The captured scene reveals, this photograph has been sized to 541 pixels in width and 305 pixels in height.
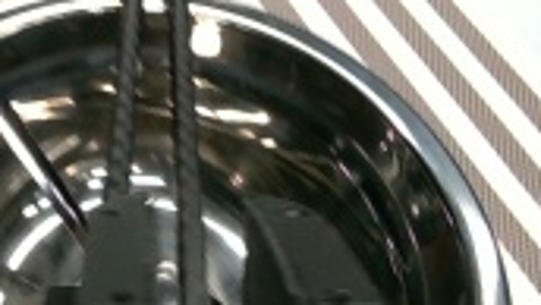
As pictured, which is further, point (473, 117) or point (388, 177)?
point (473, 117)

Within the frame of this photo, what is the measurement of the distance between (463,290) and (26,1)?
0.380 ft

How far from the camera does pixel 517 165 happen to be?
249 mm

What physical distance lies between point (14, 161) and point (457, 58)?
17.7cm

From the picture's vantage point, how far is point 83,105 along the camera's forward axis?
0.169m

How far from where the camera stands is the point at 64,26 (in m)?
0.159

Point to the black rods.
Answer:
(180,67)

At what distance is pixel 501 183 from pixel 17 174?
0.519 ft

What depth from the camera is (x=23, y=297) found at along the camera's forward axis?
0.158 metres

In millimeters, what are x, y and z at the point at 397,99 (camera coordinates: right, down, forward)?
(29, -12, 173)

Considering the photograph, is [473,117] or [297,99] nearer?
[297,99]

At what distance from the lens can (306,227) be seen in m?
0.096

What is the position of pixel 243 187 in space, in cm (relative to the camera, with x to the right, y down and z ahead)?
(-0.8, 0.9, 18.5)

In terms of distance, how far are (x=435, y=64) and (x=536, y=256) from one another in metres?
0.079

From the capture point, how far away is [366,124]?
6.75 inches

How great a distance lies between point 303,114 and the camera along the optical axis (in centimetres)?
17.8

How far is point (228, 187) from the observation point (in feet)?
0.607
